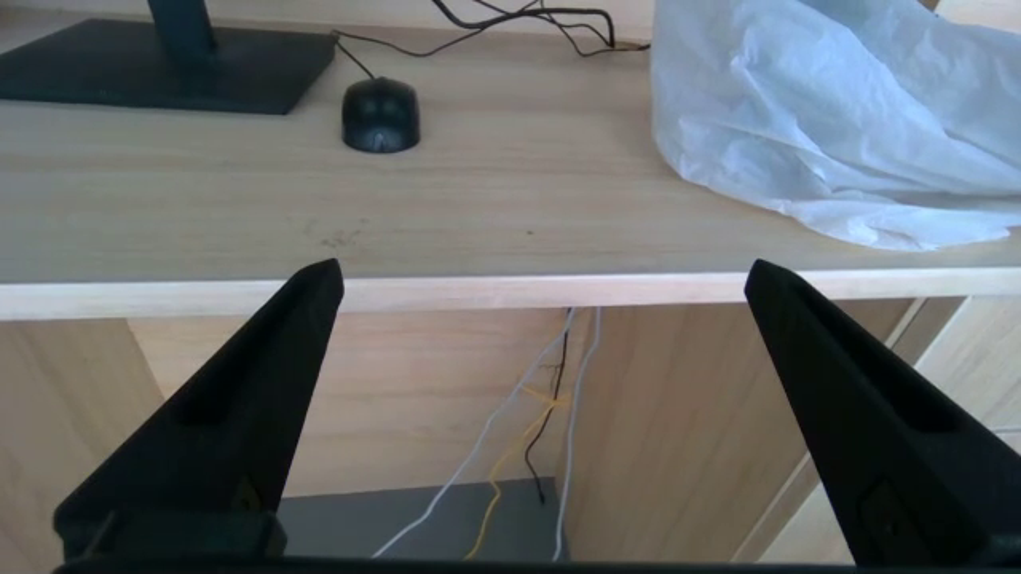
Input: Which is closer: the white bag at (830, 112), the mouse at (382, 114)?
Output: The white bag.
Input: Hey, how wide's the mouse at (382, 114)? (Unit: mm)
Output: About 48 mm.
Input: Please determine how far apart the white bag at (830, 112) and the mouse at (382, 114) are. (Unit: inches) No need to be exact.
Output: About 10 in.
